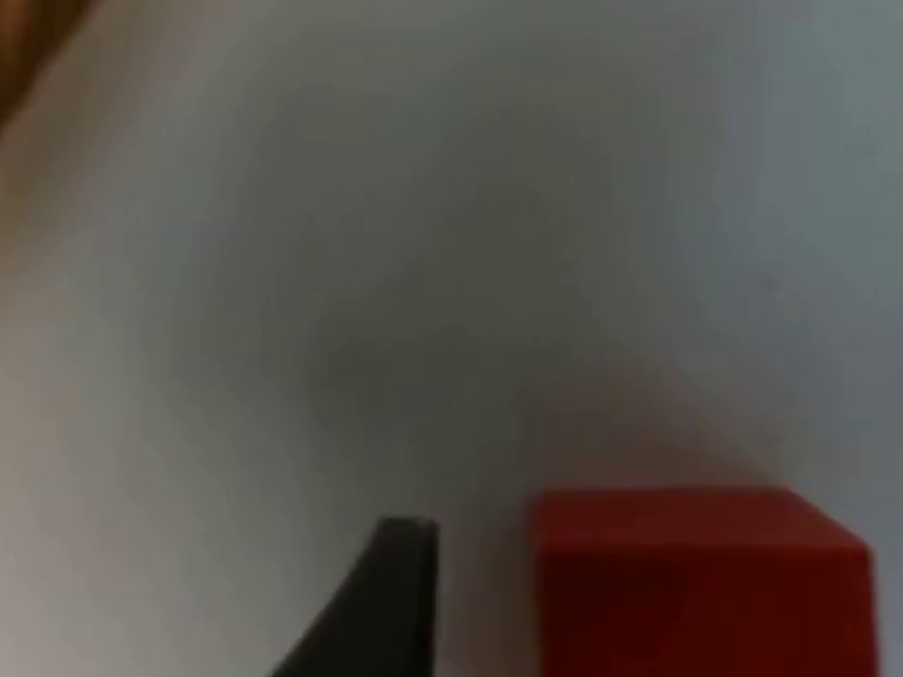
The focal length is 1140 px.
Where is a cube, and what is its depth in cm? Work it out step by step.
Position in the image: (700, 600)
Edge pixels: (537, 599), (873, 599)
Span in pixels = 873 − 537 = 336 px
Physical span ≈ 5.0 cm
Distance = focal length × physical span / span in pixels = 1140 × 5.0 / 336 = 17.0 cm
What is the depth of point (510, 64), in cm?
22.8
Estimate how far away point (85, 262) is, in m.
0.230
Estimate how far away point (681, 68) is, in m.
0.227
